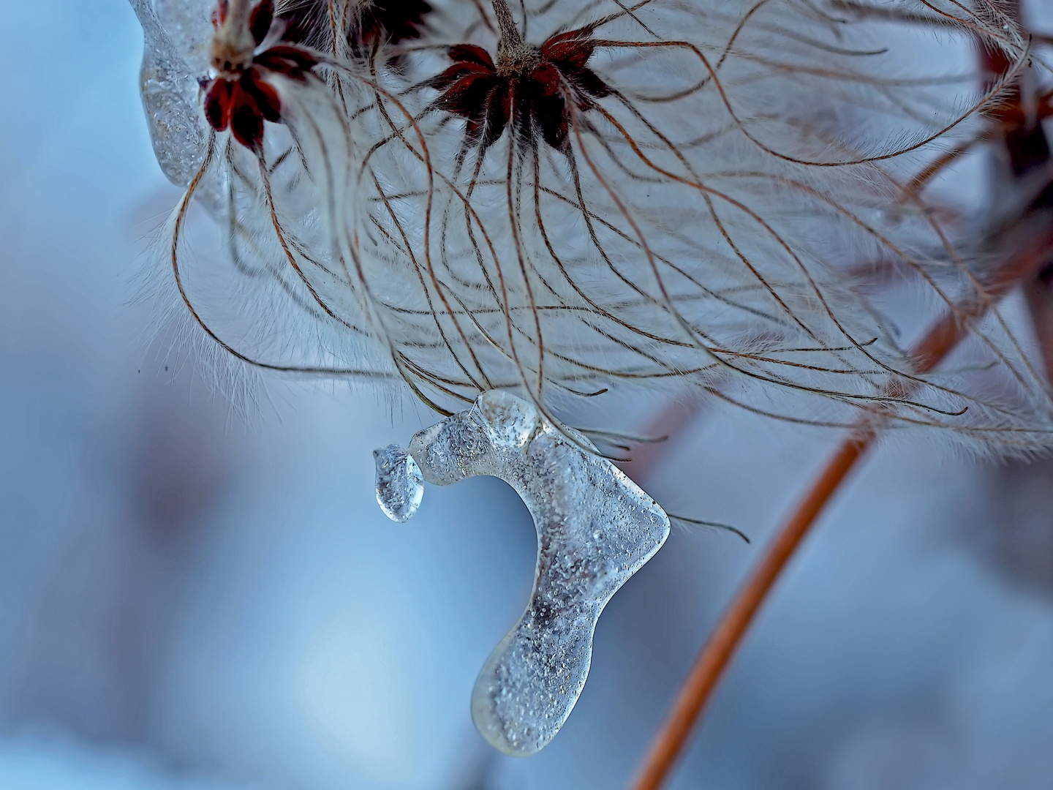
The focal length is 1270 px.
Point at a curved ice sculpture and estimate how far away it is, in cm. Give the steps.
Position in the image: (567, 554)
Edge pixels: (533, 406), (555, 734)
Size in the image = √((555 - 533)² + (734 - 406)²) = 329 px
Real size ≈ 1.9 cm
Depth = focal length × real size / size in the image = 1270 × 1.9 / 329 = 7.3 cm
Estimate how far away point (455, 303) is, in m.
0.08
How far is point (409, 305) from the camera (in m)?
0.08
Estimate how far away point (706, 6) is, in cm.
7.9
